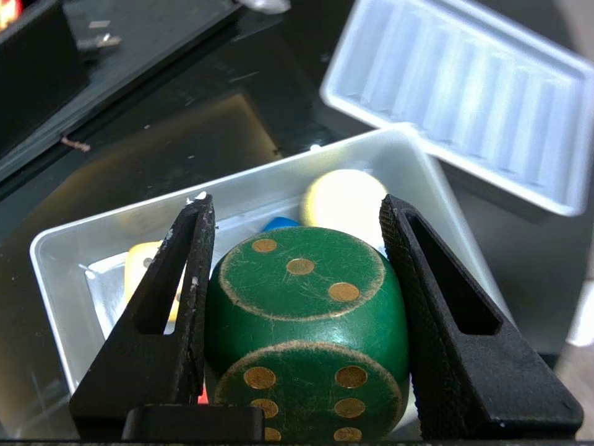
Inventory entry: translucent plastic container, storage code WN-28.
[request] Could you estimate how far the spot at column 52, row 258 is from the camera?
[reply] ~9.6 inches.
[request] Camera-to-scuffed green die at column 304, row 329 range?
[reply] ~3.0 inches.
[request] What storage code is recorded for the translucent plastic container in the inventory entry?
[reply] The recorded storage code is WN-28.
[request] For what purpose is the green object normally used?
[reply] It is normally rolled to produce a random number in games.
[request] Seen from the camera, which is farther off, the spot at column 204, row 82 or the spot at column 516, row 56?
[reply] The spot at column 516, row 56.
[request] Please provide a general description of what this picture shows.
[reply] A black two-fingered gripper is positioned around a worn green die with gold pips, above a translucent plastic container holding other colourful objects on a dark, glossy surface, with a ridged white tray nearby.
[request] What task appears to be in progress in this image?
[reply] Picking up or placing an object
